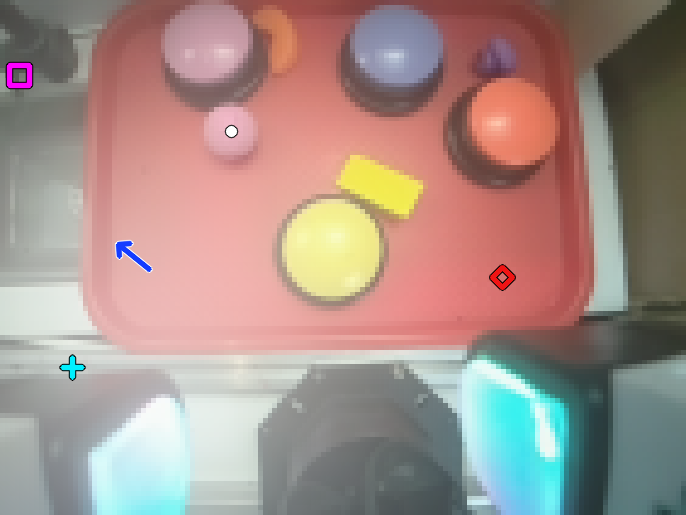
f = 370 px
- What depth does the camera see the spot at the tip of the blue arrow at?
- 286 millimetres
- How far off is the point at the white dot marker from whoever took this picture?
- 268 millimetres
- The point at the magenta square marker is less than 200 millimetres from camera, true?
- no
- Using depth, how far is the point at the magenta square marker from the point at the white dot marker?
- 228 millimetres
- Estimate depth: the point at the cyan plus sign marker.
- 276 millimetres
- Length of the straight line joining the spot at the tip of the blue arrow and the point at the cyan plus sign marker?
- 108 millimetres
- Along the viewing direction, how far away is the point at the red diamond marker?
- 305 millimetres
